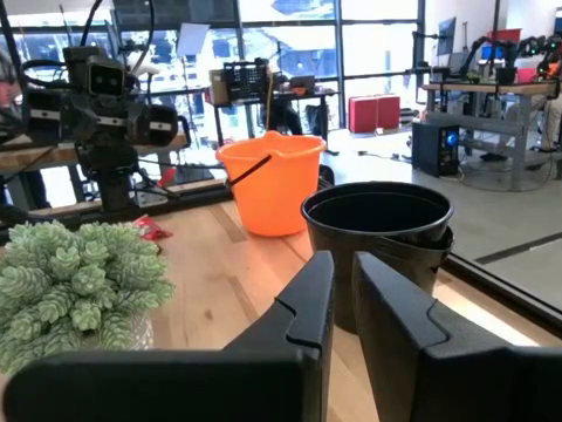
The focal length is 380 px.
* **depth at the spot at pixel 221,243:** 22 in
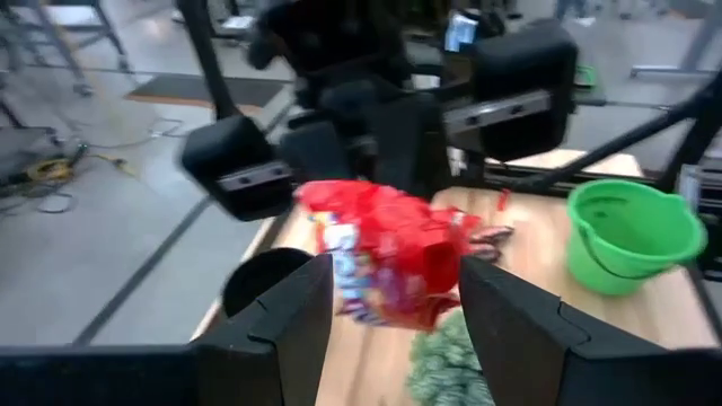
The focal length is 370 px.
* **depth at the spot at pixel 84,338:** 62 in
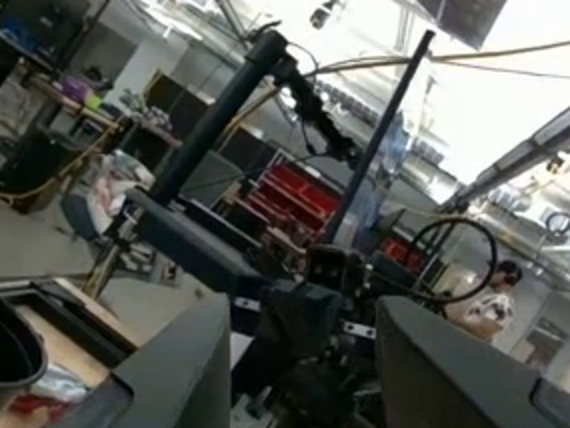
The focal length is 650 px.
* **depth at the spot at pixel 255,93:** 49 in
